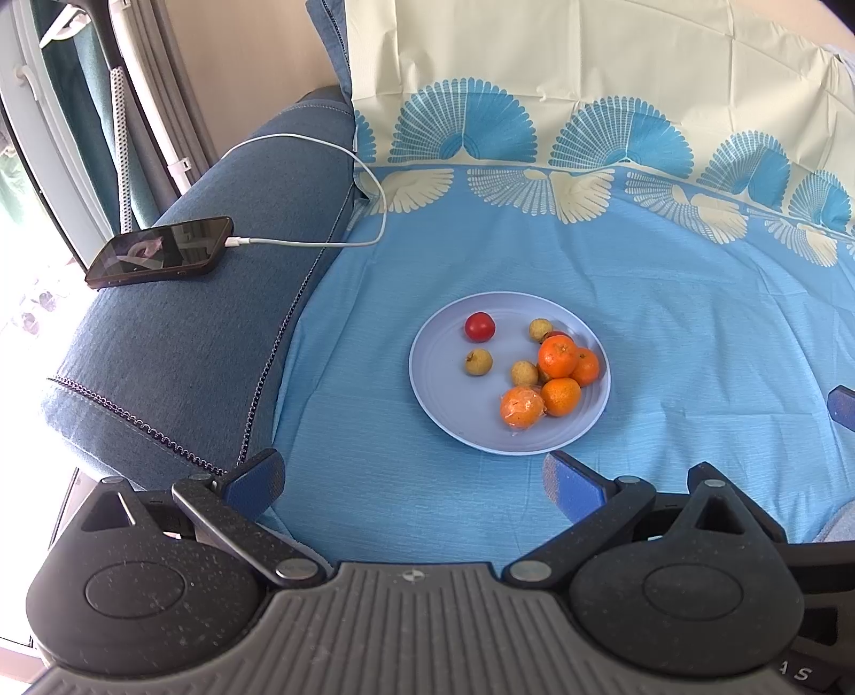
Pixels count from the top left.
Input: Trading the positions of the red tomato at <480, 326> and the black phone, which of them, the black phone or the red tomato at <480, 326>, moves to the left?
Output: the red tomato
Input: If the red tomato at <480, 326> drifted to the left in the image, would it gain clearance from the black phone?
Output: no
